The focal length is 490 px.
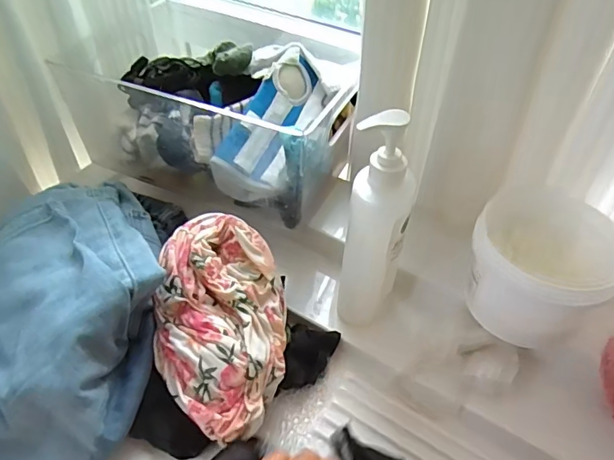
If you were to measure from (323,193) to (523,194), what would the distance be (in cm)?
21.6

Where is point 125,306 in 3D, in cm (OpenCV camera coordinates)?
(-15.0, 6.3, 40.8)

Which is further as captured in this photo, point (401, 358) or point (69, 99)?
point (69, 99)

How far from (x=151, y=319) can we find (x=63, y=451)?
125 millimetres

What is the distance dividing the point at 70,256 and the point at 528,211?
45.2cm

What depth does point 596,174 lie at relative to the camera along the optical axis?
1.462ft

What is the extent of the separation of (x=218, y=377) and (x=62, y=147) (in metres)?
0.423

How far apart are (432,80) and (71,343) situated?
1.299 ft

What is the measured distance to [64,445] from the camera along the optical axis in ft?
1.271

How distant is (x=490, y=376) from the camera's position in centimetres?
45.1

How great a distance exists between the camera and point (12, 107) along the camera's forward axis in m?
0.589

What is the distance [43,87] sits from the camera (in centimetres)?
57.3

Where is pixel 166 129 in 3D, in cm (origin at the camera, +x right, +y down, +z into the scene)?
(-15.2, -10.9, 53.6)

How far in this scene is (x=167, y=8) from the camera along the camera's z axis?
70.2 centimetres

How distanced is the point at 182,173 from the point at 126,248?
0.501 feet

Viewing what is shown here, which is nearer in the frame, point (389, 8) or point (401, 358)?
point (389, 8)

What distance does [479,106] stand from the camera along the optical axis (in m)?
0.465

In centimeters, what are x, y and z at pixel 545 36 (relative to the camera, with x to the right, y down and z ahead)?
(19.0, -15.4, 39.4)

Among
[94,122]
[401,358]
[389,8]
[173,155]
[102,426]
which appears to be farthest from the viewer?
[94,122]

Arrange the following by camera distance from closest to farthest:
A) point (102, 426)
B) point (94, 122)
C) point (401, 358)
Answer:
point (102, 426), point (401, 358), point (94, 122)

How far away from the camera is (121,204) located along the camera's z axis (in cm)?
58.2

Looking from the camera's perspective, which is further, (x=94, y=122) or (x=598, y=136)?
(x=94, y=122)

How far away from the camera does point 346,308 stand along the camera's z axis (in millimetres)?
513
